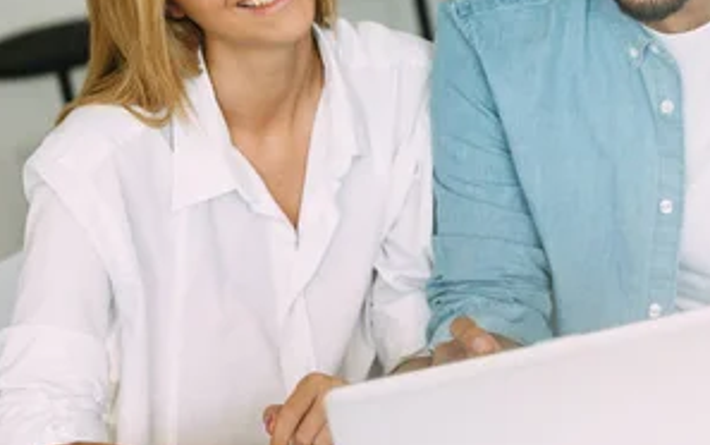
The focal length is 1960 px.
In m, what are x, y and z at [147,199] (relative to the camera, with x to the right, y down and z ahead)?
(-0.19, -0.02, 1.77)

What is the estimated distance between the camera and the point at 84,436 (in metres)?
1.61

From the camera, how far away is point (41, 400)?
1.61 metres

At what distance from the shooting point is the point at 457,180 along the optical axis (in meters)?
1.74

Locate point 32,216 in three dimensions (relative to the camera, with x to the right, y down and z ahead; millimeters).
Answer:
(-282, -5, 1723)

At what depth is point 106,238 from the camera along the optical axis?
5.66ft

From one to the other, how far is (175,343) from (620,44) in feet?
1.63

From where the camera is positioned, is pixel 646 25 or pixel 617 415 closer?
pixel 617 415

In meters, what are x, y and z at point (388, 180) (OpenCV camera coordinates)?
(0.03, -0.04, 1.84)

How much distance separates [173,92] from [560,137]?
13.9 inches

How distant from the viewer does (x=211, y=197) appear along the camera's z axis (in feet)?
5.89

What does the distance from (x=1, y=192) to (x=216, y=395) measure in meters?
2.08

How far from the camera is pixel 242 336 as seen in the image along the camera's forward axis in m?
1.85

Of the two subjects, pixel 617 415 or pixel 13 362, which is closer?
pixel 617 415

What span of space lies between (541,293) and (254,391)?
307 millimetres

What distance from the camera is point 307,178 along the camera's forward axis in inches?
71.9

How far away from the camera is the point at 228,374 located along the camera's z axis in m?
1.85

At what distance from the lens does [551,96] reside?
67.4 inches

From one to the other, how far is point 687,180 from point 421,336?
1.04ft

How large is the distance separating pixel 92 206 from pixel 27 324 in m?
0.13
